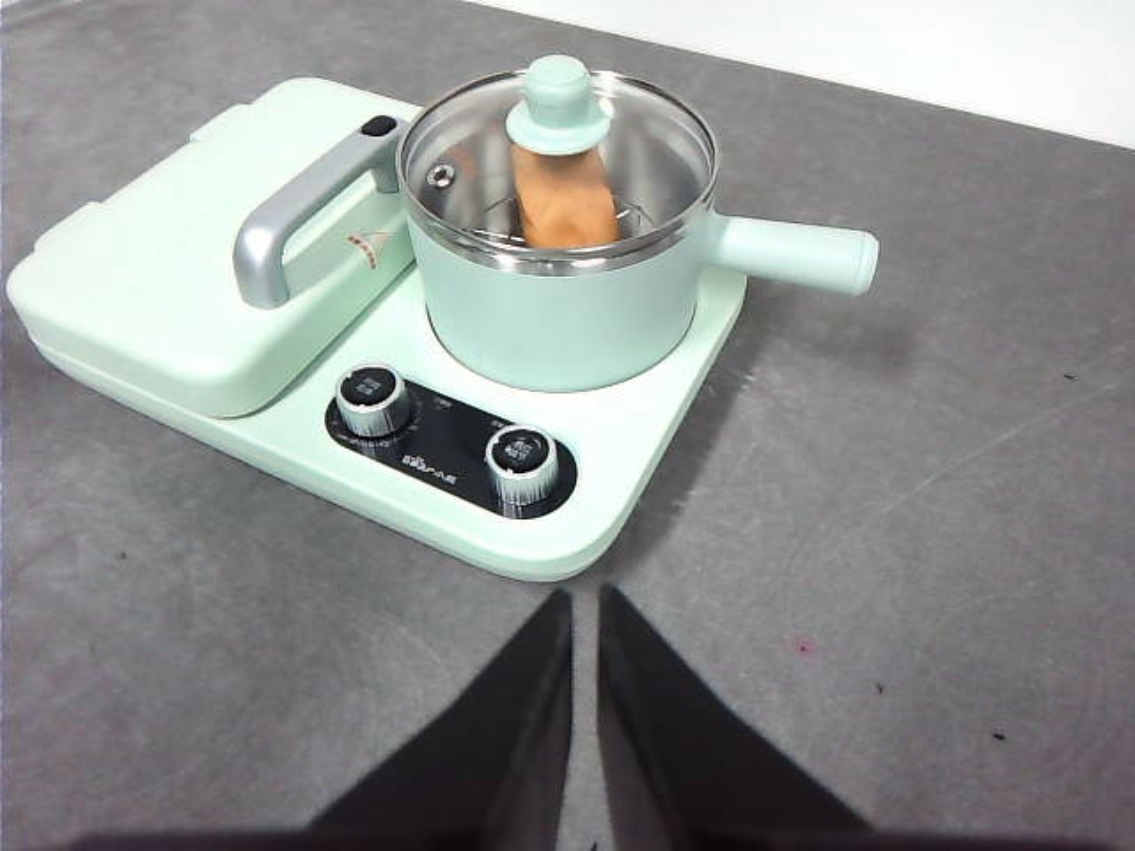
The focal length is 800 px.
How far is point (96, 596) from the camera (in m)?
0.404
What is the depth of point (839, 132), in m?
0.670
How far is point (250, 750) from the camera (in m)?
0.356
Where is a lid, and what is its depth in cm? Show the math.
Position in the image: (554, 107)
Edges: (398, 165), (715, 165)
Size in the image = 715 - 398 = 317 px
Actual size ~ 15.3 cm
Distance from the camera = focal length * actual size / size in the image = 800 * 15.3 / 317 = 38.6 cm
